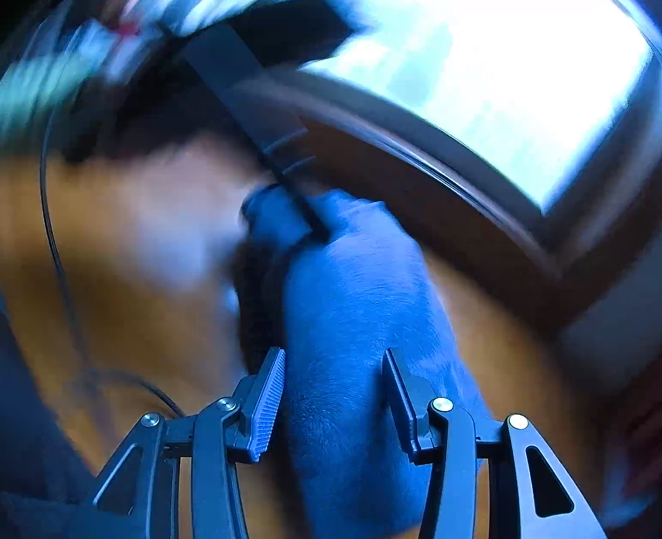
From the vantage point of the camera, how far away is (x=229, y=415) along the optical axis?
0.064m

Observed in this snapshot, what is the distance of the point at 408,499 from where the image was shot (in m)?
0.067

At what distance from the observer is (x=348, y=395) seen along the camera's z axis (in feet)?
0.317

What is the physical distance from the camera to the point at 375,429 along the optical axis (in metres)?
0.089

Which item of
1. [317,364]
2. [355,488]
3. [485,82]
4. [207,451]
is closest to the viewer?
[207,451]

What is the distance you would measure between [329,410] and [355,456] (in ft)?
0.073

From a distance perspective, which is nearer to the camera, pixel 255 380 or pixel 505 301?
pixel 255 380

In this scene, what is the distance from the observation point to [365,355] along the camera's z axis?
10.7 centimetres

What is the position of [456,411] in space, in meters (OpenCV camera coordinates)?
(0.038, 0.042, 0.064)

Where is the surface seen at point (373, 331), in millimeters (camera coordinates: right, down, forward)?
(19, 27, 115)

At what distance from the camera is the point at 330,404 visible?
0.096 metres

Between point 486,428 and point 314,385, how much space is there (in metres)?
0.070

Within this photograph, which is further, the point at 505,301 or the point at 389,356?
the point at 505,301

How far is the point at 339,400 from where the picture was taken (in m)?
0.096

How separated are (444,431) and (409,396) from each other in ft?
0.057

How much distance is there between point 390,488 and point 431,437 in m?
0.037

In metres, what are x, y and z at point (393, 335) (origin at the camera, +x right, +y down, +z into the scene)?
(0.028, 0.030, 0.115)

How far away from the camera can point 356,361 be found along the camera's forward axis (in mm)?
105

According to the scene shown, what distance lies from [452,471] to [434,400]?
0.028 m

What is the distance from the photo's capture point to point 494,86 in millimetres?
295

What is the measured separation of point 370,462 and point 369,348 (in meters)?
0.049

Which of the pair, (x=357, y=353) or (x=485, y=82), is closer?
(x=357, y=353)

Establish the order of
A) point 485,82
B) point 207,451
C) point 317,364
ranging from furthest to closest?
point 485,82 > point 317,364 > point 207,451
